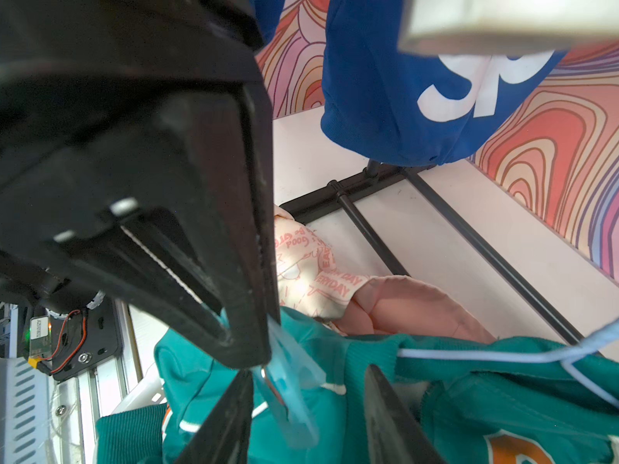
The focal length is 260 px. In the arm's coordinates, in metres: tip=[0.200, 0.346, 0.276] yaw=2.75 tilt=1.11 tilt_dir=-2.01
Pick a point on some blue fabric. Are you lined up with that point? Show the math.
Blue fabric: pixel (376, 81)
Going straight down, the gripper lands at: (287, 422)
Gap right in the image ~ 0.066 m
Gap up in the image ~ 0.262 m
Image right, in the arm's axes = (cos(yaw), sin(yaw)) = (cos(2.75), sin(2.75)) = (-0.924, 0.382)
Image up, in the arm's axes = (-sin(yaw), cos(yaw)) = (-0.382, -0.924)
Move = gap right * image right + gap up * image up = 0.066 * (-0.924, 0.382) + 0.262 * (-0.382, -0.924) = (-0.161, -0.217) m
New position = tip + move = (0.200, 0.346) + (-0.161, -0.217) = (0.039, 0.129) m
Distance to move = sqrt((-0.161)**2 + (-0.217)**2) = 0.270 m
Lined up (within 0.02 m)? 0.270 >= 0.02, so no
